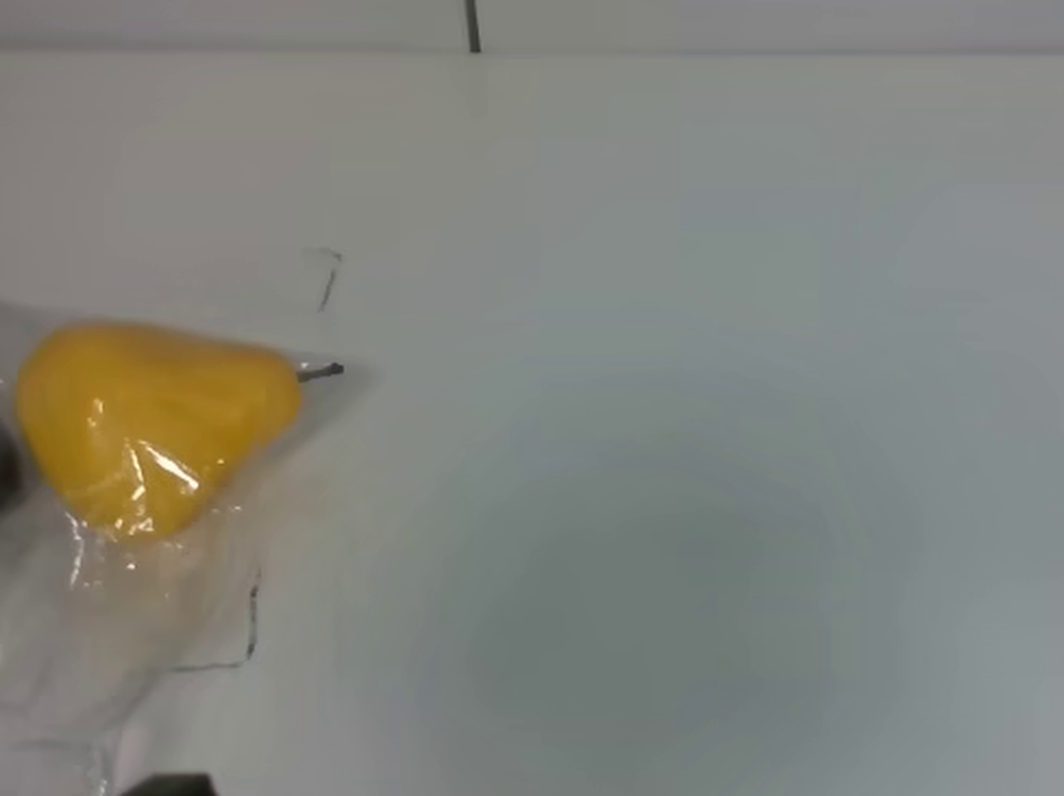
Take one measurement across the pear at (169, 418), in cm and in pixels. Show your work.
True size ~ 8.3 cm
Endpoints: (145, 540), (187, 333)
Size in the image = sqrt((187 - 145)**2 + (540 - 333)**2) = 211 px
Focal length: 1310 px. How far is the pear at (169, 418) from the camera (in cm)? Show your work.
Distance from the camera = focal length * true size / size in the image = 1310 * 8.3 / 211 = 51.5 cm
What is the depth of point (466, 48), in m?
0.733
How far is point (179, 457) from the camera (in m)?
0.489
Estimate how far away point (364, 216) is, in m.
0.632
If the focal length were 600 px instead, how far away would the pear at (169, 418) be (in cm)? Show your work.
Distance from the camera = focal length * true size / size in the image = 600 * 8.3 / 211 = 23.6 cm
